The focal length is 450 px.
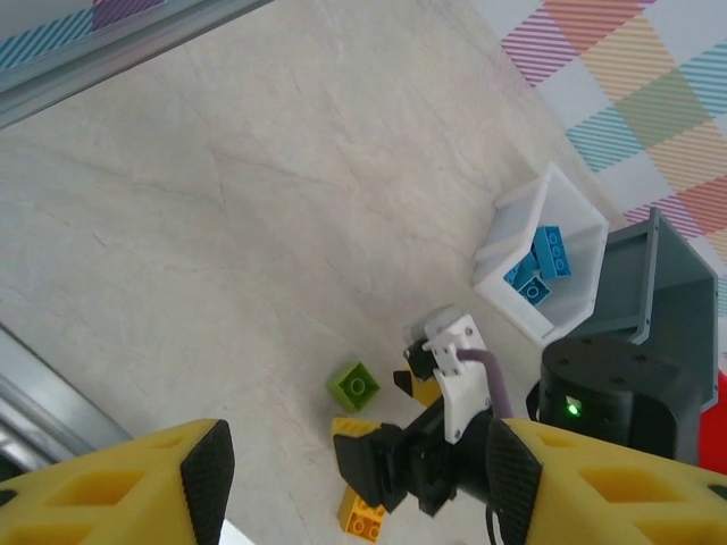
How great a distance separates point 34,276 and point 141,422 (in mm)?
123

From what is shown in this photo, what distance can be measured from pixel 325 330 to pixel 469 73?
0.43 metres

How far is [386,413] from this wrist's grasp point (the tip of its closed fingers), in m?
0.34

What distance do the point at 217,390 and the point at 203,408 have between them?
0.02 metres

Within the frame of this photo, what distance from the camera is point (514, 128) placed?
63.5cm

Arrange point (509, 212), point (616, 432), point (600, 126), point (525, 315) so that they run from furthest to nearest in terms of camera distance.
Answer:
1. point (600, 126)
2. point (509, 212)
3. point (525, 315)
4. point (616, 432)

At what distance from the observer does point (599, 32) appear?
0.60m

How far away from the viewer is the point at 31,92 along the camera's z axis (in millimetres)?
339

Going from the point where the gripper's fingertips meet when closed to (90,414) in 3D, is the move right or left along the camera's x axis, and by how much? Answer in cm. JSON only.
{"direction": "left", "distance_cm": 18.0}

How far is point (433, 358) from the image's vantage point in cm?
28.0

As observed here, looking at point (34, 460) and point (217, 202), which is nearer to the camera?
point (34, 460)

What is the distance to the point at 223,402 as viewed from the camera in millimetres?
341

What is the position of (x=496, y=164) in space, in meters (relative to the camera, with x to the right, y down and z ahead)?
(0.187, -0.147, 0.593)

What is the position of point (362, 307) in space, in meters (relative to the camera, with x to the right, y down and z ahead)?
(0.006, 0.032, 0.428)

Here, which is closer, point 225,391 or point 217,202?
point 225,391

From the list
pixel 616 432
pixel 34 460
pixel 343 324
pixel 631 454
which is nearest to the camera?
pixel 631 454

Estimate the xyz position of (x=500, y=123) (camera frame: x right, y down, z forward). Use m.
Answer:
(0.200, -0.211, 0.620)

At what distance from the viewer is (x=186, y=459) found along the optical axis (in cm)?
7.1

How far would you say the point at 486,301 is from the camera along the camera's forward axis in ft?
1.70

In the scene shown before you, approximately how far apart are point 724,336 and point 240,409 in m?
0.88

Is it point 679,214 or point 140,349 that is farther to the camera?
point 679,214

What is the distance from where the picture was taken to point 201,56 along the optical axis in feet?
1.33

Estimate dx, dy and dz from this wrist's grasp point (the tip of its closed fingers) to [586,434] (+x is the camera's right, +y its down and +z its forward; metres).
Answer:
(0.112, 0.043, 0.124)

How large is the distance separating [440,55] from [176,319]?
48.0 cm

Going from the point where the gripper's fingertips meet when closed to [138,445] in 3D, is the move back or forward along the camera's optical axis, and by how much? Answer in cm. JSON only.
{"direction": "back", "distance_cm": 1.7}

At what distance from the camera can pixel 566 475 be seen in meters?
0.06

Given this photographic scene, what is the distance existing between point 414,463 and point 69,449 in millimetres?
223
